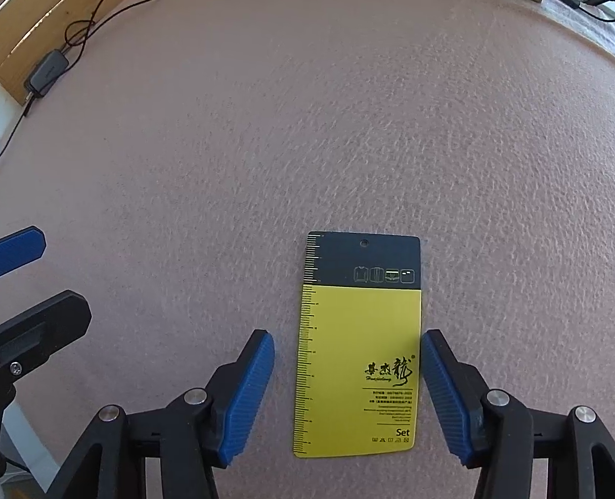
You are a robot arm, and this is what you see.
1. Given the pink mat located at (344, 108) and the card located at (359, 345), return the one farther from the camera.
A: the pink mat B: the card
A
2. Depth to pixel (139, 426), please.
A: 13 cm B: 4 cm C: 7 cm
C
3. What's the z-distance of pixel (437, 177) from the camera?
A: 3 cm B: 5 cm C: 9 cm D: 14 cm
D
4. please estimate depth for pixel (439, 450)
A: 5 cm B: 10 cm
B
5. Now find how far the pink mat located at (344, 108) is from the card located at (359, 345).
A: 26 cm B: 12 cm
B
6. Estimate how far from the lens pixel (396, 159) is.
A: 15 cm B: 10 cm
A
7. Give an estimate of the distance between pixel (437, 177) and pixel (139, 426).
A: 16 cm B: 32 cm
A
